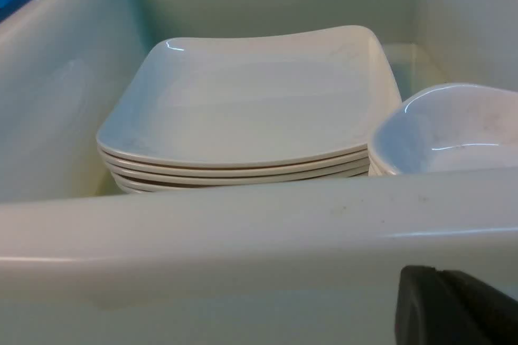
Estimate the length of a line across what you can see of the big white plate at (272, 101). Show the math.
Real span ≈ 23.6 cm
Opposite edges: (113, 110), (397, 89)
Apparent span = sqrt((397 - 113)^2 + (110 - 89)^2) = 285 px
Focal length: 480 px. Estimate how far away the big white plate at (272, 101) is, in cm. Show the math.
Depth = focal length * real span / apparent span = 480 * 23.6 / 285 = 39.7 cm
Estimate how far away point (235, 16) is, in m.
0.57
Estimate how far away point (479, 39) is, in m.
0.42
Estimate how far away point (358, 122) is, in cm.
37.1
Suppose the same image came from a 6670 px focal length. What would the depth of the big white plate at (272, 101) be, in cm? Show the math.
Depth = focal length * real span / apparent span = 6670 * 23.6 / 285 = 552.3 cm
